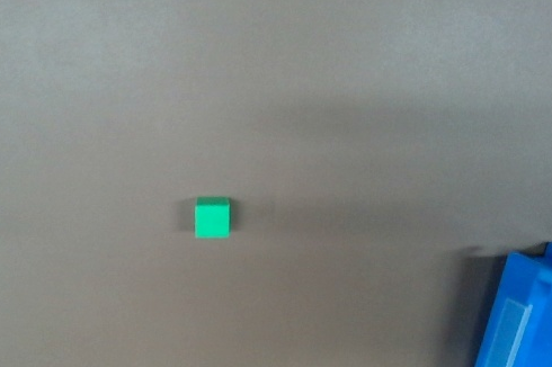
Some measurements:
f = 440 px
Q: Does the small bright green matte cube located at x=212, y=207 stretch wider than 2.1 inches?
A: No.
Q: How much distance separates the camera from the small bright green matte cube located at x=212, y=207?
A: Its depth is about 44.5 centimetres.
